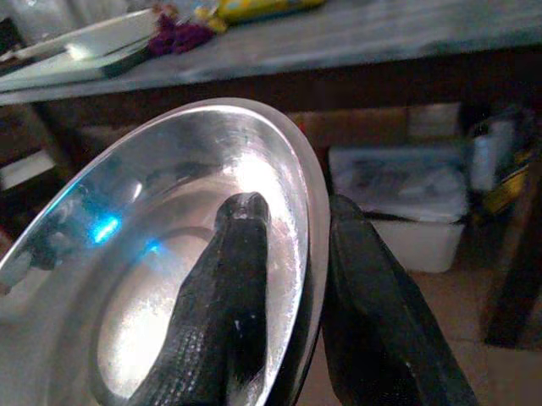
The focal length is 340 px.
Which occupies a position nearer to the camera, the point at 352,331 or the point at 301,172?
the point at 352,331

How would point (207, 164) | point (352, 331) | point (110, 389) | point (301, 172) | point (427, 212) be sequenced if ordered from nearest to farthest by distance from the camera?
point (352, 331) < point (301, 172) < point (110, 389) < point (207, 164) < point (427, 212)

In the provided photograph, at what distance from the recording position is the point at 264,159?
0.451 ft

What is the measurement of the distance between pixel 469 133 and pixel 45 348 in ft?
3.369

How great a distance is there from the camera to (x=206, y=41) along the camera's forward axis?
718 mm

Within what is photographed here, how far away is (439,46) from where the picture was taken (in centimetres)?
40.1

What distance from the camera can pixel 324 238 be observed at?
0.257ft

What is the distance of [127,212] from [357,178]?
860mm

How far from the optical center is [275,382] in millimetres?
64

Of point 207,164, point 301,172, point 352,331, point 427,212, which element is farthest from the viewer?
point 427,212

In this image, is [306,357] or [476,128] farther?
[476,128]

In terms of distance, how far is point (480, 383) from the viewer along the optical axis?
752 millimetres

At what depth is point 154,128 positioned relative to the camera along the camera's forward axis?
17.3 cm

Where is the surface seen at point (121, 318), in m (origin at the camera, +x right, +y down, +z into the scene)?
(-0.069, 0.055, 0.156)

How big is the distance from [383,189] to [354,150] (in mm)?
189

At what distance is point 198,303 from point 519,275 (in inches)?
29.47

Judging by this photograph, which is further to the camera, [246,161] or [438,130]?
[438,130]

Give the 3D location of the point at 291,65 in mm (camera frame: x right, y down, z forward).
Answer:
(26, -184, 475)

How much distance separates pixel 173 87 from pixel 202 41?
0.196 meters

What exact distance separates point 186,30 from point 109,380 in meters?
0.721

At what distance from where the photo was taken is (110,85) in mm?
627

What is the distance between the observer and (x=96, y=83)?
65.5 centimetres

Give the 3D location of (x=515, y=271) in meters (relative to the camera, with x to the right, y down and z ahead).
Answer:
(0.444, 0.133, 0.632)
